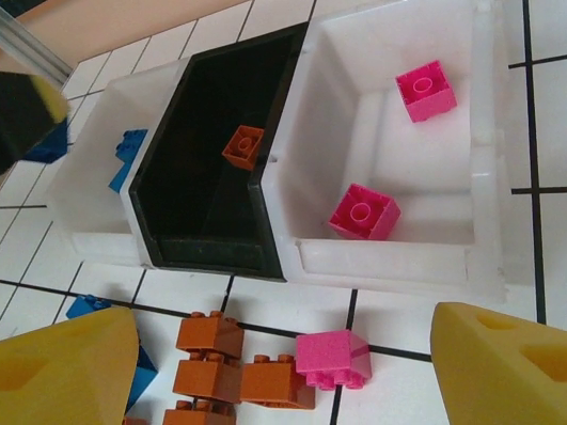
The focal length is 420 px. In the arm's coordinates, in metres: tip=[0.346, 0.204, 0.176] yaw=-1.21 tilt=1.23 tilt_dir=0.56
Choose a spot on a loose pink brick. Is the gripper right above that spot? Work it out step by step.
Loose pink brick: at (333, 356)
Spot straight below the gripper: below the image
Error right in the image ≈ -0.042 m
Error up in the image ≈ 0.036 m
Image right, in the arm's axes = (cos(yaw), sin(yaw)) = (cos(-1.21), sin(-1.21)) = (0.353, -0.936)
Image up, in the arm's axes = (-sin(yaw), cos(yaw)) = (0.936, 0.353)
Move = error right × image right + error up × image up = -0.042 × (0.353, -0.936) + 0.036 × (0.936, 0.353) = (0.019, 0.052) m
Goal = tip + move = (0.346, 0.204) + (0.019, 0.052) = (0.365, 0.256) m
Length of the move = √(0.019² + 0.052²) = 0.055 m
Lined up (within 0.02 m)? 0.055 ≥ 0.02, so no
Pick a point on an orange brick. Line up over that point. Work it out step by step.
Orange brick: at (242, 145)
Spot straight below the gripper: below the image
Error right in the image ≈ -0.106 m
Error up in the image ≈ 0.220 m
Image right, in the arm's axes = (cos(yaw), sin(yaw)) = (cos(-1.21), sin(-1.21)) = (0.353, -0.936)
Image up, in the arm's axes = (-sin(yaw), cos(yaw)) = (0.936, 0.353)
Move = error right × image right + error up × image up = -0.106 × (0.353, -0.936) + 0.220 × (0.936, 0.353) = (0.169, 0.177) m
Goal = tip + move = (0.346, 0.204) + (0.169, 0.177) = (0.515, 0.381) m
Length of the move = √(0.169² + 0.177²) = 0.245 m
Lined up before moving (within 0.02 m)? 0.245 ≥ 0.02, so no
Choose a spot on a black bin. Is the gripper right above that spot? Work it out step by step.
Black bin: at (214, 201)
Spot straight below the gripper: below the image
Error right in the image ≈ -0.148 m
Error up in the image ≈ 0.188 m
Image right, in the arm's axes = (cos(yaw), sin(yaw)) = (cos(-1.21), sin(-1.21)) = (0.353, -0.936)
Image up, in the arm's axes = (-sin(yaw), cos(yaw)) = (0.936, 0.353)
Move = error right × image right + error up × image up = -0.148 × (0.353, -0.936) + 0.188 × (0.936, 0.353) = (0.124, 0.205) m
Goal = tip + move = (0.346, 0.204) + (0.124, 0.205) = (0.470, 0.409) m
Length of the move = √(0.124² + 0.205²) = 0.240 m
Lined up (within 0.02 m)? 0.240 ≥ 0.02, so no
